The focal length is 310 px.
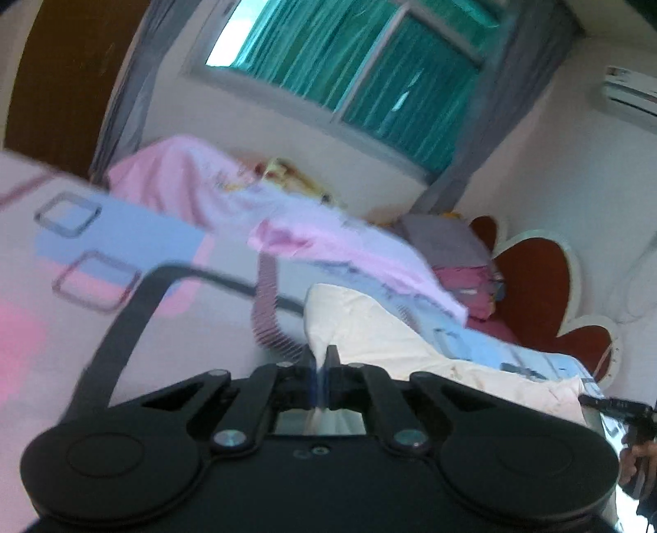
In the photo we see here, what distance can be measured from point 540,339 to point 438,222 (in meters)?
0.855

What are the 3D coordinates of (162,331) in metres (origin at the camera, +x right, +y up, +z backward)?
(-0.125, -0.041, -0.210)

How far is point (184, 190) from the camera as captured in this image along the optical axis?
2.170 ft

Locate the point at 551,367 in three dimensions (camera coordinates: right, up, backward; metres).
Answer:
(0.621, -0.245, -0.633)

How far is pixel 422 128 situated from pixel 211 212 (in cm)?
147.6

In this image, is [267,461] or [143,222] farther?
[143,222]

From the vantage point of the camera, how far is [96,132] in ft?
3.513

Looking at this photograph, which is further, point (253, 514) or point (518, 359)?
point (518, 359)

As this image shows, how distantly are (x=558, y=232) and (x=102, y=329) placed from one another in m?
1.879

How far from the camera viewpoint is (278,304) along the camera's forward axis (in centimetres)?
31.7

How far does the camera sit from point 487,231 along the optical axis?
1.732 m

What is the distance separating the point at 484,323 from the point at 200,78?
187.9cm

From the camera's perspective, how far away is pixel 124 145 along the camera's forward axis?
1112mm

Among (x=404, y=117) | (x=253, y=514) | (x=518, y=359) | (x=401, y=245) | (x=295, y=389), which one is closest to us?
(x=253, y=514)

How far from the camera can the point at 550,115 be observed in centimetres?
141.0

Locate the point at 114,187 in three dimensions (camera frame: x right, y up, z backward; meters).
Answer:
(-0.566, 0.245, -0.656)

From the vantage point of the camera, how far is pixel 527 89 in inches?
53.06

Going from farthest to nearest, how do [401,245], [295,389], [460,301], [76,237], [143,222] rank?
[460,301]
[401,245]
[143,222]
[76,237]
[295,389]

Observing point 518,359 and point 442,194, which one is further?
point 442,194

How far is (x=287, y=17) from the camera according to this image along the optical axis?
1114 mm

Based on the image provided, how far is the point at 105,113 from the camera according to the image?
1033 millimetres

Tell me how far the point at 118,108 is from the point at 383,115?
137.6 centimetres

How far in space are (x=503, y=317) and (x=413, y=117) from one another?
49.05 inches
